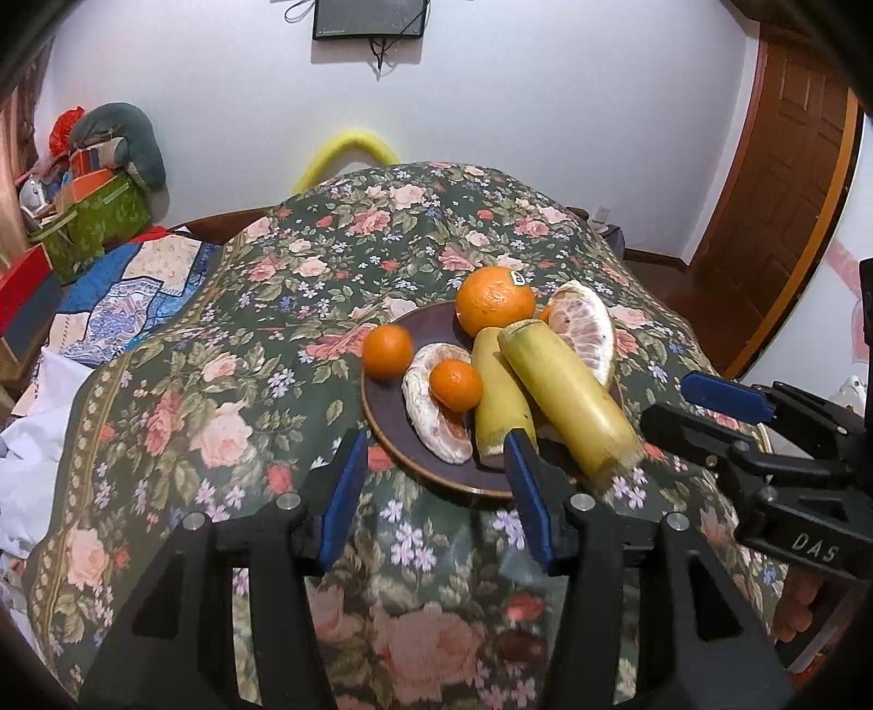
Report the vector from the camera to the peeled segment as three numbers in cm, with axes x right, y up, z backward. Answer: (-0.3, -3.8, -19.8)
Hey, could you tell me where the pomelo wedge sits relative to the gripper camera? Give me x, y, z in cm, with the axes defined as x right, y up, z backward. Answer: (10.0, 1.6, -21.3)
Estimate the offset from the camera to the small mandarin in cm, expressed along x right, y up, z backward. Answer: (1.1, -1.9, -19.2)
